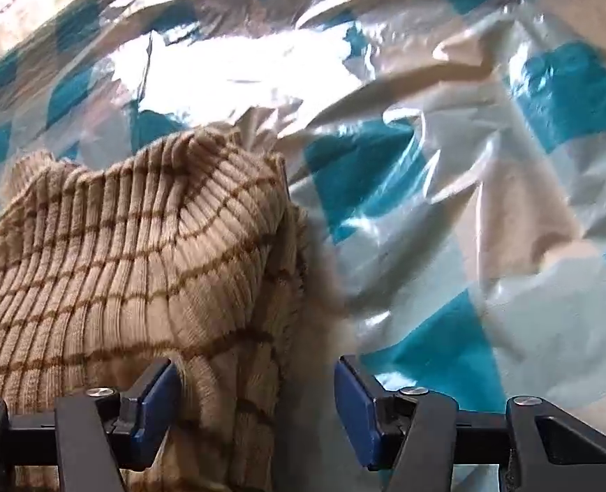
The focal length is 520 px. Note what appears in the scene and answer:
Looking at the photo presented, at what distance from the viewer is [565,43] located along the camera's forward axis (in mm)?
228

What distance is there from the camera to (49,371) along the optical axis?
0.606ft

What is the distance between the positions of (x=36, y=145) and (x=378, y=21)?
0.300 metres

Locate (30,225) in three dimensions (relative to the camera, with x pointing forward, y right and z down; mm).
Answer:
(259, -150, -12)

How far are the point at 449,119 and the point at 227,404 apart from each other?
0.528 ft

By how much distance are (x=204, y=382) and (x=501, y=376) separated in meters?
0.096

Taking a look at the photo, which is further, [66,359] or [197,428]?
[66,359]

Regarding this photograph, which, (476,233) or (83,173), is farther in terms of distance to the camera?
(83,173)

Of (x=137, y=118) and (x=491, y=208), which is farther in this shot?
(x=137, y=118)

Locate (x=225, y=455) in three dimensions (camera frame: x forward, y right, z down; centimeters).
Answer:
(15.5, -2.4, 6.7)

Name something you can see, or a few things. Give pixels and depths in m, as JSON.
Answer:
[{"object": "sweater", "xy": [143, 234], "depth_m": 0.222}]

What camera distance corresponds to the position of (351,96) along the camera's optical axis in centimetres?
26.7

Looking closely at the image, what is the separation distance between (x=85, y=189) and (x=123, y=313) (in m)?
0.096

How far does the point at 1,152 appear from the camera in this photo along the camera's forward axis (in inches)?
16.82

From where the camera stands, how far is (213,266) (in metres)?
0.188

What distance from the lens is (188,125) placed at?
30.8 cm

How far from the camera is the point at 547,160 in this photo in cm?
20.3

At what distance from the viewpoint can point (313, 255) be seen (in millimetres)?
229
